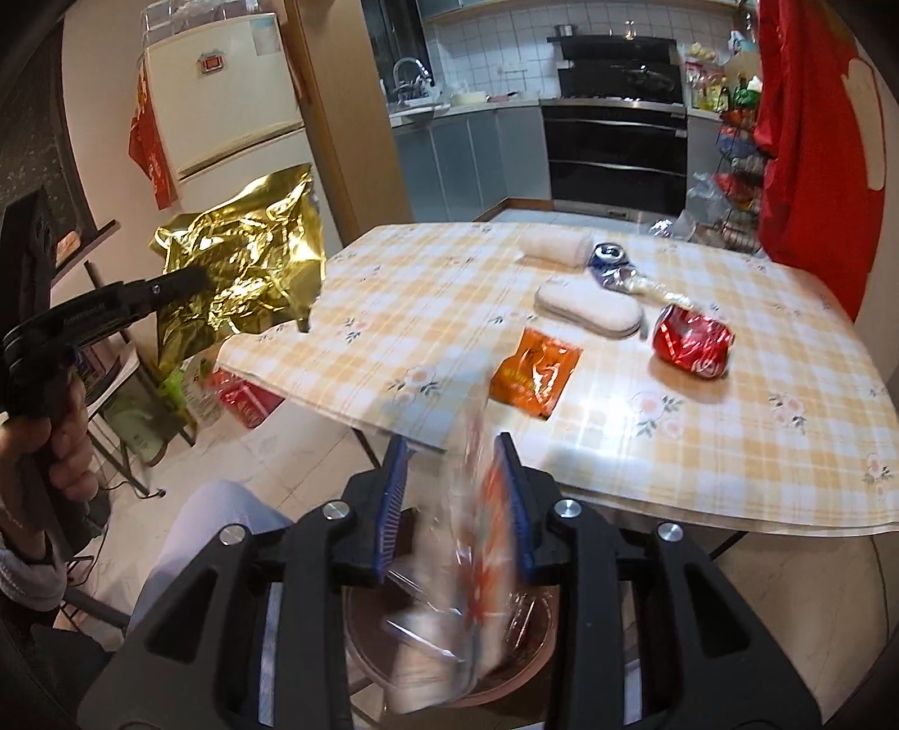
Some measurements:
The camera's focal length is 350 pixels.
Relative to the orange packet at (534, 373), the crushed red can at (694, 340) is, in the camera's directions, 17.8 centimeters to the right, 3.7 centimeters up and 5.9 centimeters back.
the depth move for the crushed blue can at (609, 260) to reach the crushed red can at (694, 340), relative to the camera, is closer
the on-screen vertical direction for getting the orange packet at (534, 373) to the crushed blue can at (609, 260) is up
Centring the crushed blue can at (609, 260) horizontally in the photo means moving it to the left.
